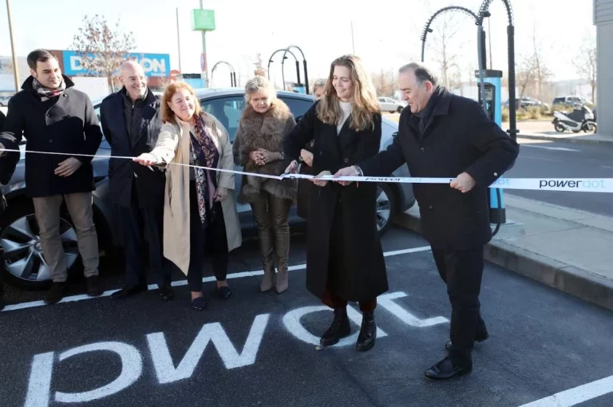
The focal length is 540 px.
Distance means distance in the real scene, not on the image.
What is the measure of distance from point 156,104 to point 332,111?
165 centimetres

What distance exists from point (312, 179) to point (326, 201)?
0.16 metres

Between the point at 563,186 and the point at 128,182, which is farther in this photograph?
the point at 128,182

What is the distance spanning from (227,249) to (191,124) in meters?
1.04

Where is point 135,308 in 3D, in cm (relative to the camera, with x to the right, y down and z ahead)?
(-135, 83, 427)

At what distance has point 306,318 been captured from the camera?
4.00 m

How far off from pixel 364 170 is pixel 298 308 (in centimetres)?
144

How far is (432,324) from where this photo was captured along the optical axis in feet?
12.6

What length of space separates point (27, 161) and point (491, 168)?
3.39 metres

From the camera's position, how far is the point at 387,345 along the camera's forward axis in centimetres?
356

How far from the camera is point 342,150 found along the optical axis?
339 cm

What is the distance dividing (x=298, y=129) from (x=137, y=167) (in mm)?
1347

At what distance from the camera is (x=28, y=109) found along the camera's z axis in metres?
4.12

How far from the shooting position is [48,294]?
4.43 metres

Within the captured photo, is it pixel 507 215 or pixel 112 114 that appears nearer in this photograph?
pixel 112 114

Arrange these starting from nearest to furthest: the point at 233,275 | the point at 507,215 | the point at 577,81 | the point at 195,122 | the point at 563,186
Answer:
the point at 563,186 < the point at 195,122 < the point at 233,275 < the point at 507,215 < the point at 577,81

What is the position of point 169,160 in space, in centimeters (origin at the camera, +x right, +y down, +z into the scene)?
(-97, -31, 385)

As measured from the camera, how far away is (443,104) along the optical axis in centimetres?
290

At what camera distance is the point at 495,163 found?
2787 millimetres

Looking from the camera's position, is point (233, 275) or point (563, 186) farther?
point (233, 275)

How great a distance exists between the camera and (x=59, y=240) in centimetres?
443

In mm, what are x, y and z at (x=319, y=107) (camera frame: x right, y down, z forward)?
(84, -615, 3475)

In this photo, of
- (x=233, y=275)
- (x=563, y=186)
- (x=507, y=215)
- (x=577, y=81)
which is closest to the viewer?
(x=563, y=186)
